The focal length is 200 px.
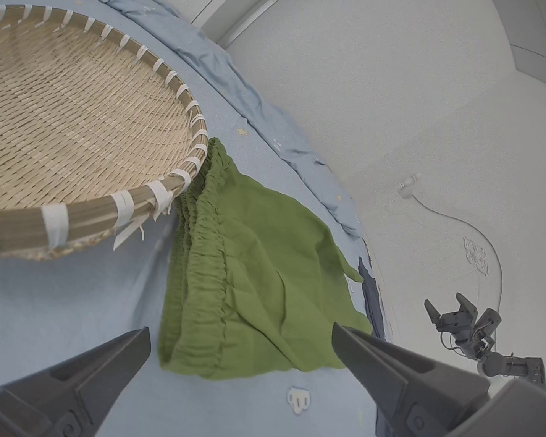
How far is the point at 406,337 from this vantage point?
30.12 inches

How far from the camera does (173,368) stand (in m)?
0.094

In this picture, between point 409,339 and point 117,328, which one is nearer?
point 117,328

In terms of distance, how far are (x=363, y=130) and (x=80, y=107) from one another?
186.4 centimetres

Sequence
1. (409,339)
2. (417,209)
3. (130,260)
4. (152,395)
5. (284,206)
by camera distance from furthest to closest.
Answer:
1. (417,209)
2. (409,339)
3. (284,206)
4. (130,260)
5. (152,395)

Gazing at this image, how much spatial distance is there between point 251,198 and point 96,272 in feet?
0.585

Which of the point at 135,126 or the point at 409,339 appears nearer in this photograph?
the point at 135,126

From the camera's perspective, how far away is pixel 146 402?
0.261 ft

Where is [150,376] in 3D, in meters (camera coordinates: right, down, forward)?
(-0.079, 0.106, 0.092)

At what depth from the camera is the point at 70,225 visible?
0.160ft

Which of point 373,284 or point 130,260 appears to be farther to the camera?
point 373,284

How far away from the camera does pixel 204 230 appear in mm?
140

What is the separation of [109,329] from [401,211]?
1469 millimetres

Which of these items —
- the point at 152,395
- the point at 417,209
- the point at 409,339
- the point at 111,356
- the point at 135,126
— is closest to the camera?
the point at 111,356

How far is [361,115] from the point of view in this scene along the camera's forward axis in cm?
149.9

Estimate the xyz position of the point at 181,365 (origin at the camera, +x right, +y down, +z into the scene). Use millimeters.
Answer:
(-55, 92, 95)

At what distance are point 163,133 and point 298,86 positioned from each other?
60.59 inches

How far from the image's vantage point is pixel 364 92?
1.381 metres

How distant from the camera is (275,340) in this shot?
0.144m

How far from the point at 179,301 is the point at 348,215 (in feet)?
2.844

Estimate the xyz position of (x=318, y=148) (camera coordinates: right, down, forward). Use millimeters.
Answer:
(405, -606, 1695)

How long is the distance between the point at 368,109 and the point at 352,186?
2.192 feet

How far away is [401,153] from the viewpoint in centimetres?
154.7
